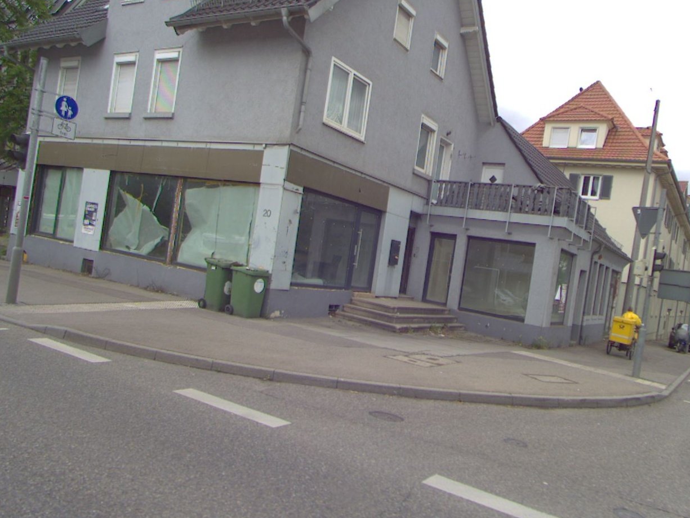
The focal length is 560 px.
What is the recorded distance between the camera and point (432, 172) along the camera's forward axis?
17.3 m

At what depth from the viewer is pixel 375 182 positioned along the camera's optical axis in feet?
48.3

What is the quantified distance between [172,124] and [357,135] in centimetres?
464

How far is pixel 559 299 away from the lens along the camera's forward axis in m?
16.1

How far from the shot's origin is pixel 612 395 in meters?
7.93

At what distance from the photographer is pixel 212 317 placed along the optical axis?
10.9m

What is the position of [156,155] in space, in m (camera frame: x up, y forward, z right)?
(2.52, 14.68, -4.74)

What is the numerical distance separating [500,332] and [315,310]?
5.62m

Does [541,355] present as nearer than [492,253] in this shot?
Yes

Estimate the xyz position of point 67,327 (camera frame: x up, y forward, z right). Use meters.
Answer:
(-0.90, 8.00, -3.76)

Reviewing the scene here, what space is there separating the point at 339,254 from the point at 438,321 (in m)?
3.45

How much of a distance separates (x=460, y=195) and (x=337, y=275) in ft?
14.3

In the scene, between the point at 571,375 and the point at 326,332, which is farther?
the point at 326,332

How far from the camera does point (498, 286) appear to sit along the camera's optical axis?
1865 cm

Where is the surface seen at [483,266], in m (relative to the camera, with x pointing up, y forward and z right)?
(-0.26, 19.09, 4.88)

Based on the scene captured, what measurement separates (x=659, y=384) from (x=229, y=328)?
8708mm

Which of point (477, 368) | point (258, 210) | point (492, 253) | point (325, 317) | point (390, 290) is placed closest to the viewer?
point (477, 368)

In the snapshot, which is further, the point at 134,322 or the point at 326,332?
the point at 326,332

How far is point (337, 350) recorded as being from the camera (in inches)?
343

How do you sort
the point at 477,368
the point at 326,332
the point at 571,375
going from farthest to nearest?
the point at 326,332 → the point at 571,375 → the point at 477,368

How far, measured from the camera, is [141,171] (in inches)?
590

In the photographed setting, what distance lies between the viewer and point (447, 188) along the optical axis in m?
16.7

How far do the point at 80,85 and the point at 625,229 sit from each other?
84.4 ft
